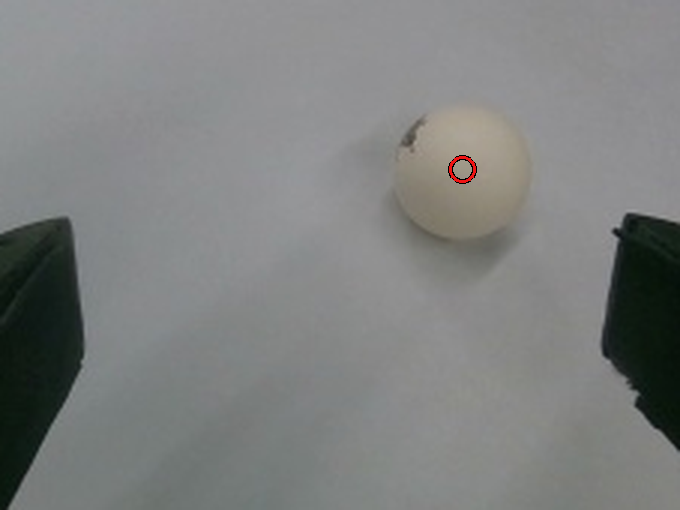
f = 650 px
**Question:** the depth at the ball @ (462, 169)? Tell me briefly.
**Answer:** Roughly 0.179 m.

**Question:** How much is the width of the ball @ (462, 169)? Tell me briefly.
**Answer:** Best guess: 0.039 m.

